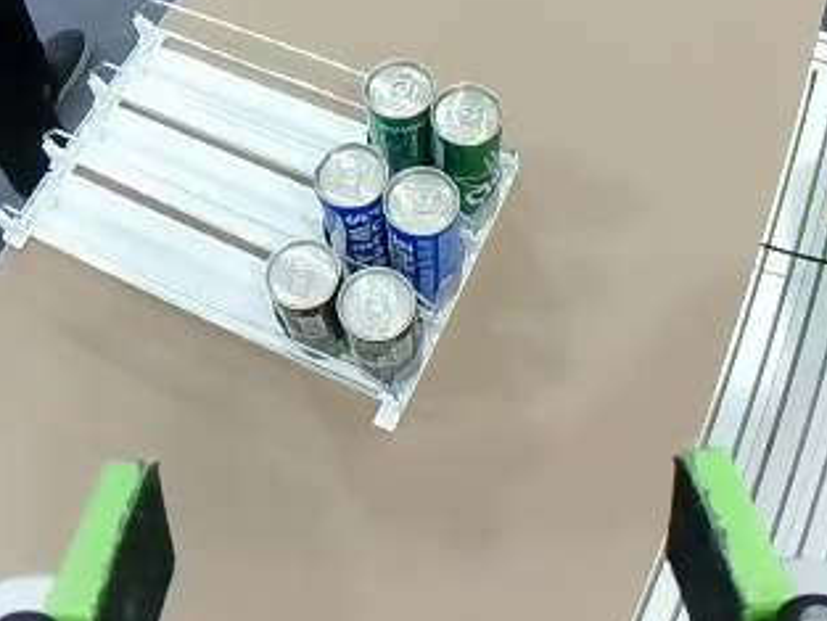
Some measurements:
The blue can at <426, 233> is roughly 4.8 centimetres across.
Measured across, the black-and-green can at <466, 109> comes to 4.6 centimetres.
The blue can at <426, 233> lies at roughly 62.5 centimetres from the camera.
